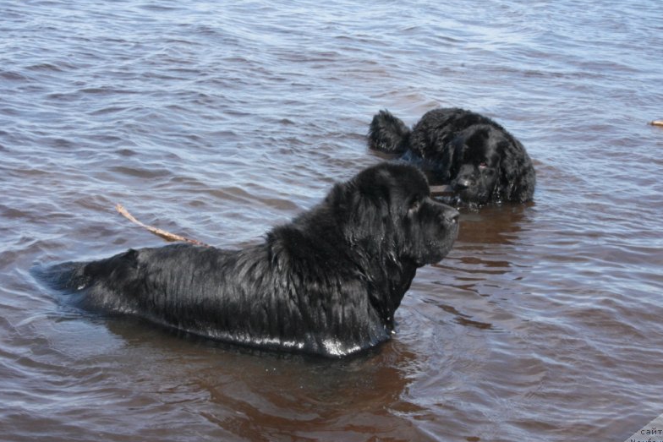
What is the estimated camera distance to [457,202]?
9.28 meters

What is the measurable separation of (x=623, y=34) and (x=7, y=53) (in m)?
13.2

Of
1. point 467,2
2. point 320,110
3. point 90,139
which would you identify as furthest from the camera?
point 467,2

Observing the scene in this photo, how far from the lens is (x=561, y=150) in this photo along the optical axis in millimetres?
10837

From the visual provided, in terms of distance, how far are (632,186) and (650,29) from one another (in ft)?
37.3

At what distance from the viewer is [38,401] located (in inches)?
186

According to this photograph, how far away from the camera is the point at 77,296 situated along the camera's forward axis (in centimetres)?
576

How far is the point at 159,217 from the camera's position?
7684mm

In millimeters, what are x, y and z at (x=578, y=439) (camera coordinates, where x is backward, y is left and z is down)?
(-4682, -1413, 1255)

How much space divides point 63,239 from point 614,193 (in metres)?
5.94

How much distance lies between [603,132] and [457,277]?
17.8 ft

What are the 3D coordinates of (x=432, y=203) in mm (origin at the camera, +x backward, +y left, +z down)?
(-5535, -684, -120)

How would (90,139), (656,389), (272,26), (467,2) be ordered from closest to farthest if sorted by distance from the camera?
(656,389) < (90,139) < (272,26) < (467,2)

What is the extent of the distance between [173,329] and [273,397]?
3.08 ft

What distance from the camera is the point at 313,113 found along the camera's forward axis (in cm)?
1179

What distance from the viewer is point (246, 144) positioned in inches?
403

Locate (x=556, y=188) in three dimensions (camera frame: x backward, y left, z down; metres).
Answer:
(-9.59, -2.63, -0.38)

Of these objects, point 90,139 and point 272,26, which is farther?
point 272,26

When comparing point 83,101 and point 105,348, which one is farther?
point 83,101

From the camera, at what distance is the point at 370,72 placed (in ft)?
47.9

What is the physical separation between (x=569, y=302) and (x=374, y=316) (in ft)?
6.04

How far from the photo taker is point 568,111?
12510mm

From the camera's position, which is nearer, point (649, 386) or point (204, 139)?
point (649, 386)
